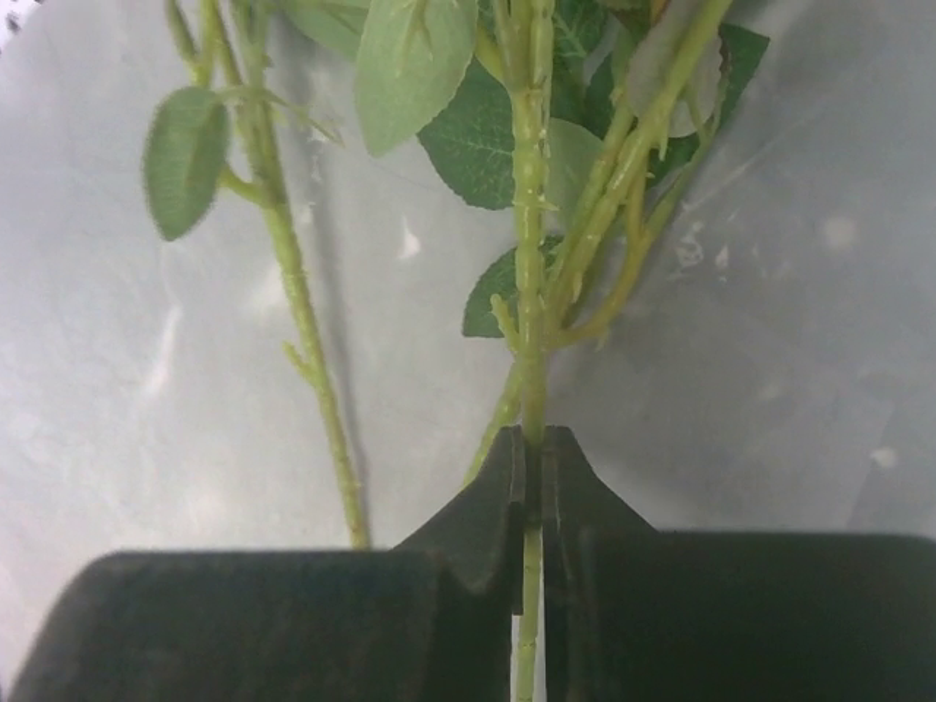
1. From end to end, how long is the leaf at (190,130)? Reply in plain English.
It's 3.1 cm long.
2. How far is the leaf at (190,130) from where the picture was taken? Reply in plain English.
The depth is 12.8 cm.
